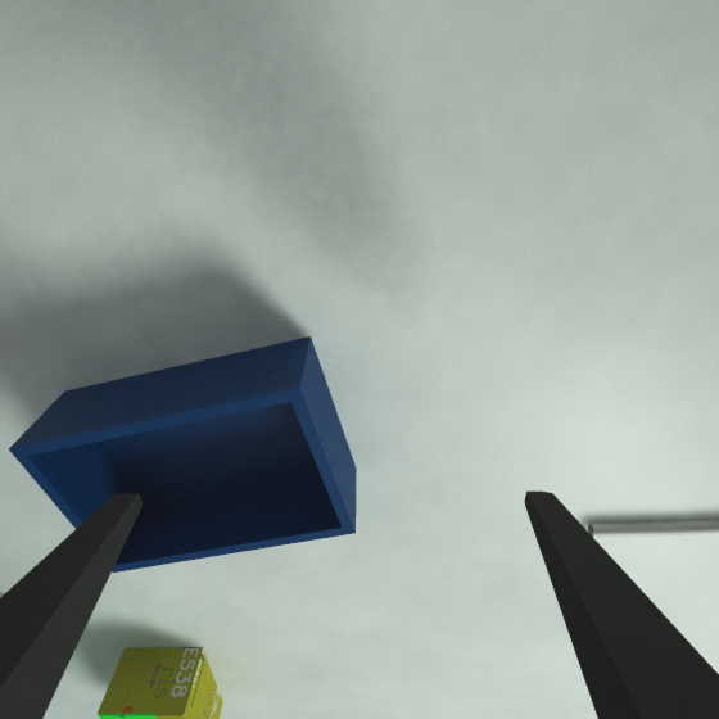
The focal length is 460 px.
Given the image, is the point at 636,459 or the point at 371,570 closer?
the point at 636,459

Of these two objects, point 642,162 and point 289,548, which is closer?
point 642,162

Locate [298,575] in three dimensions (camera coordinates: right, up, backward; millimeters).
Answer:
(-29, -103, -219)

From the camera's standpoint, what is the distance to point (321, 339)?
0.15 m

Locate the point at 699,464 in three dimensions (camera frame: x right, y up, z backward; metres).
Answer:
(0.134, -0.041, -0.181)

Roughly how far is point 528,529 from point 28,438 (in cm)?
19.2

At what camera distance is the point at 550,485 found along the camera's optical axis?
0.19m

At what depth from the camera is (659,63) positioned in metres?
0.11

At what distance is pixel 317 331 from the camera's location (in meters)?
0.15

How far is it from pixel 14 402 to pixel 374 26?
0.559ft

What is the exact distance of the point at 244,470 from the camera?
7.09 inches

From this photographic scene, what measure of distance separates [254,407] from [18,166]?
0.09 m

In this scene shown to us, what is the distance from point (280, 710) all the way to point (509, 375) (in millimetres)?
271

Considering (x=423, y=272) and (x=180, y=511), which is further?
(x=180, y=511)

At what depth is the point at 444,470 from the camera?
18.4 cm

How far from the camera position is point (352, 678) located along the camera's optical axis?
268 mm

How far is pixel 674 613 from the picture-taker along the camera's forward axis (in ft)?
0.77
